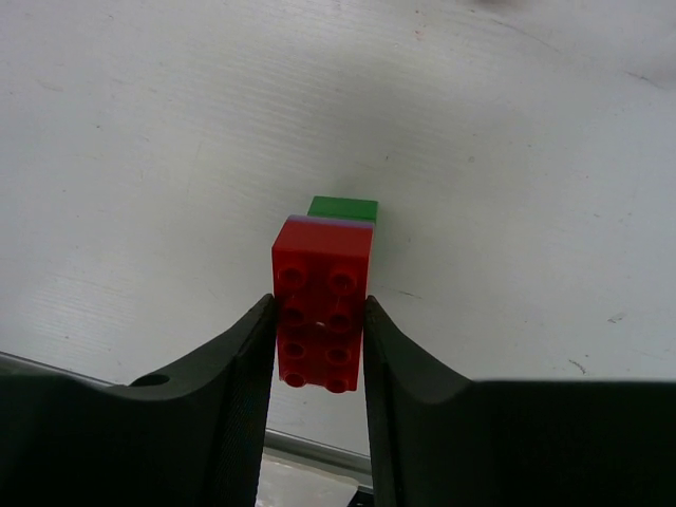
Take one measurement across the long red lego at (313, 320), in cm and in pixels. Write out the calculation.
Actual size: about 6.2 cm
Edge pixels: (307, 383), (325, 220)
Apparent size = sqrt((325 - 307)^2 + (383 - 220)^2) = 164 px
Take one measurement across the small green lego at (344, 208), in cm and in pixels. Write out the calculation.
Actual size: about 3.1 cm
Edge pixels: (310, 204), (376, 213)
Apparent size = sqrt((376 - 310)^2 + (213 - 204)^2) = 67 px
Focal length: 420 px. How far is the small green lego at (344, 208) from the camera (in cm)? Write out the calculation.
Distance from the camera = focal length * actual size / apparent size = 420 * 3.1 / 67 = 19.4 cm
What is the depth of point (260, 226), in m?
0.217
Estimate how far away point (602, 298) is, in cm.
21.8
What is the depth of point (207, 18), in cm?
16.7
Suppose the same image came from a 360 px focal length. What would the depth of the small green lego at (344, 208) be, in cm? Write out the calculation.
Distance from the camera = focal length * actual size / apparent size = 360 * 3.1 / 67 = 16.7 cm
